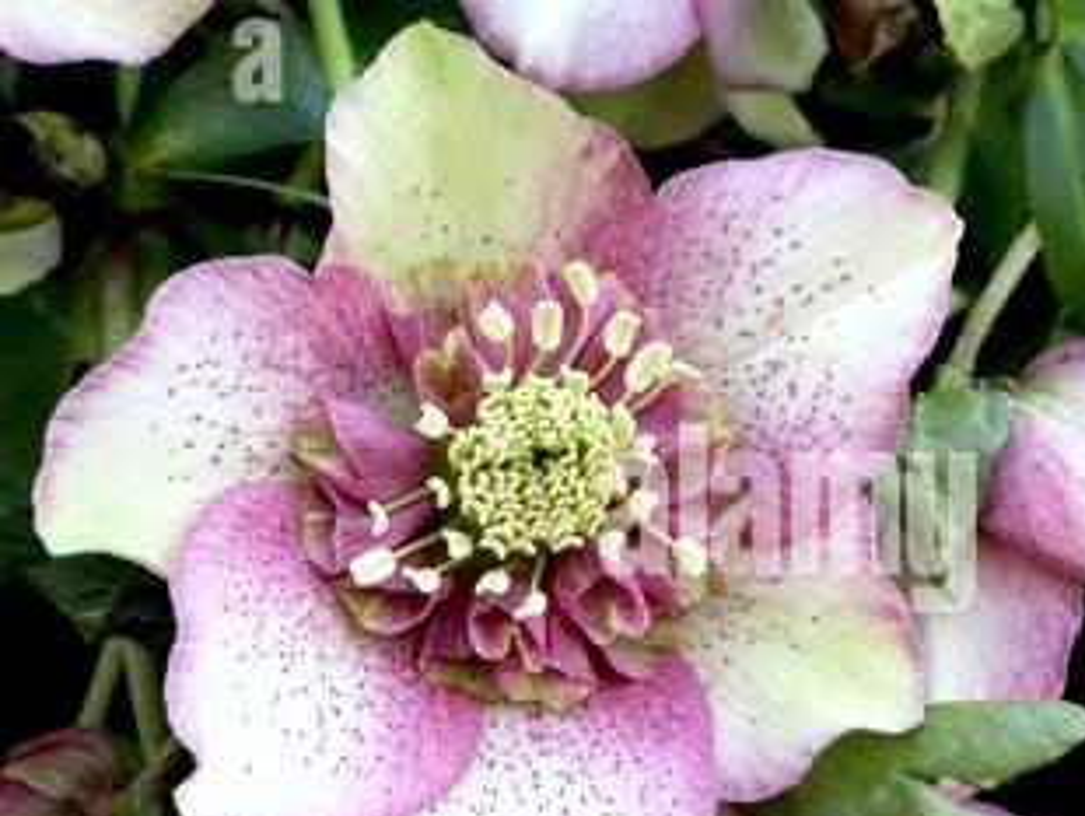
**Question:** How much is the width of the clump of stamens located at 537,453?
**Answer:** 3 centimeters

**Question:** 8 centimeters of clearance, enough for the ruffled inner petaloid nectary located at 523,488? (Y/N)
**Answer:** Y

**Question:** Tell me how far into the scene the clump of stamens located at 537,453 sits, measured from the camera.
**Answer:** 36 centimeters

